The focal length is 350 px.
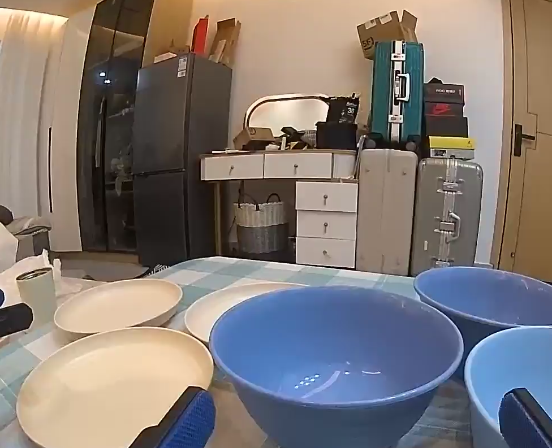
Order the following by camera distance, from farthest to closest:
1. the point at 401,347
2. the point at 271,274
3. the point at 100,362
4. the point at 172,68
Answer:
the point at 172,68 → the point at 271,274 → the point at 100,362 → the point at 401,347

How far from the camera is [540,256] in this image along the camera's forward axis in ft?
7.50

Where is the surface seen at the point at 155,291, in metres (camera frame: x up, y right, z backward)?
(-0.111, -0.222, -0.597)

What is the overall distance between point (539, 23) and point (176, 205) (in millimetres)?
3348

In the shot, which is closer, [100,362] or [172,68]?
[100,362]

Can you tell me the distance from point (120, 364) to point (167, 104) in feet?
8.30

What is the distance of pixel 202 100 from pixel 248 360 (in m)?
2.63

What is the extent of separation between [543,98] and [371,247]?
1970 mm

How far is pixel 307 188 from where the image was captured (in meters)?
2.23

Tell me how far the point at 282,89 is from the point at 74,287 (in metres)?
2.43

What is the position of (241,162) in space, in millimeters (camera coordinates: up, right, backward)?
(424, -249, -2377)

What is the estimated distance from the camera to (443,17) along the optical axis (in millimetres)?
2318

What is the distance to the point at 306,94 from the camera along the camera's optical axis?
2693mm

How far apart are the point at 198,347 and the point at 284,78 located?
9.412 ft

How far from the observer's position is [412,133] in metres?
2.02

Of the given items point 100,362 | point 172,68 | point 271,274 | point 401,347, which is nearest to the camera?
point 401,347

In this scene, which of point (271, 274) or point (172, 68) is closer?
point (271, 274)

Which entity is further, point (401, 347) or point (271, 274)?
point (271, 274)

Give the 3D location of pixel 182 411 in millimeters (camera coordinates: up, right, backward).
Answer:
(-50, -29, -86)

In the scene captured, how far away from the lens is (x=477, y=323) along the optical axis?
0.24 metres

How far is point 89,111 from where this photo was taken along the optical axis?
3.06 metres

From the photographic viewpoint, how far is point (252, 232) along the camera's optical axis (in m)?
2.43

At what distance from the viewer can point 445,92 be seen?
201.7cm
